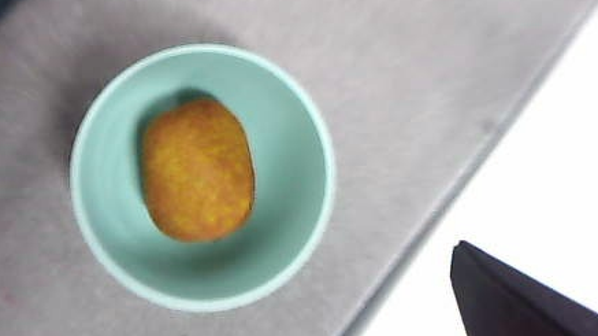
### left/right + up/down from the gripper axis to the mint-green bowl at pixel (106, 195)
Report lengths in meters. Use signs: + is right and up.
[-0.06, -0.07]

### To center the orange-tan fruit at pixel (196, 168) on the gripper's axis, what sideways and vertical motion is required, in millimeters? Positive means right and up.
[-14, -58]

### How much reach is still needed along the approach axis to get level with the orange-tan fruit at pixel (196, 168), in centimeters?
16

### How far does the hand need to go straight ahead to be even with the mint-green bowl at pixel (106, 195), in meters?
0.17

